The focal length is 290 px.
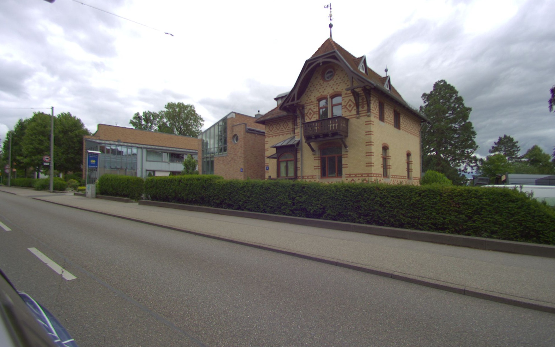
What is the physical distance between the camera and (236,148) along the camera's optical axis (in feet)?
90.6

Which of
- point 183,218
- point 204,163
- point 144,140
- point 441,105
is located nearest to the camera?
point 183,218

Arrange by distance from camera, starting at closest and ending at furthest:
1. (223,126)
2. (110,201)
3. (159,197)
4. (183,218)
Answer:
(183,218)
(159,197)
(110,201)
(223,126)

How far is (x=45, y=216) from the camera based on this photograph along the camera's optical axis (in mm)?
11772

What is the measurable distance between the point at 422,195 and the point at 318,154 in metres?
12.4

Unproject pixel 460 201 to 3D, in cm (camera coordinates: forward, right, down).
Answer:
(708, 459, 69)

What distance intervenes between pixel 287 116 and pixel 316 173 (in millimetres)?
6029

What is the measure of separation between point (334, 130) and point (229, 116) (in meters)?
13.5

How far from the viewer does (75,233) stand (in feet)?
25.5

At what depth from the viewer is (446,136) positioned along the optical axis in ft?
168

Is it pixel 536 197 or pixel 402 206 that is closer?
pixel 536 197

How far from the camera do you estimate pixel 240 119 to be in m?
29.0

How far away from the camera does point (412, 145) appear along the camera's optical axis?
2370cm

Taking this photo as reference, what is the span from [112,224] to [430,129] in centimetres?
5806

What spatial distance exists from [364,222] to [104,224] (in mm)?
8640

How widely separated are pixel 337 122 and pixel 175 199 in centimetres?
1056

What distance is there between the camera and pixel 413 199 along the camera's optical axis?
7.77m

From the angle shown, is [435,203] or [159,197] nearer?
[435,203]

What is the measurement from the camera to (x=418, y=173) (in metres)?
24.4

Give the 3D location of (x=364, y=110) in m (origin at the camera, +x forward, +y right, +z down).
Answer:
(17.83, 5.62, -3.71)

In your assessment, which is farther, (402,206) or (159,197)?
(159,197)

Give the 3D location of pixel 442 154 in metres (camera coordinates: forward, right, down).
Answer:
(50.63, 29.65, -3.12)

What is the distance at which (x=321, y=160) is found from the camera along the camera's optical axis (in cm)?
2006
